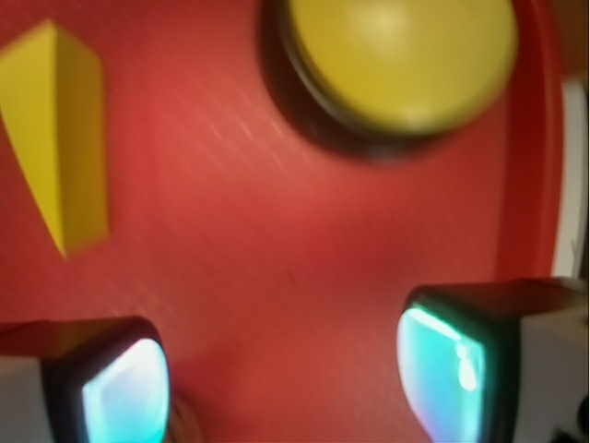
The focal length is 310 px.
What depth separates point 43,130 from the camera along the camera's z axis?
8.6cm

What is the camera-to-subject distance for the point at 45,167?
0.088 metres

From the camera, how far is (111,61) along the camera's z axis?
4.21 inches

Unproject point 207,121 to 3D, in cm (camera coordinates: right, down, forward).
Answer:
(-2.7, -3.9, 11.2)

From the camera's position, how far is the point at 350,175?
0.118 metres

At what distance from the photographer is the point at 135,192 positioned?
0.114 meters

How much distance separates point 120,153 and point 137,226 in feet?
0.092

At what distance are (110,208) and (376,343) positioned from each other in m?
0.122

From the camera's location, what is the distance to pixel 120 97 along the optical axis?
10.9 cm

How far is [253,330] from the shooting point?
0.409ft

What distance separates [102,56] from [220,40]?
44mm

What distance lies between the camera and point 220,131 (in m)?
0.113

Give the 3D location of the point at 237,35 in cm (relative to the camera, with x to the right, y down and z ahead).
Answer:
(-1.6, -6.9, 10.8)

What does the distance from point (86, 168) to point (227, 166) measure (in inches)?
1.92
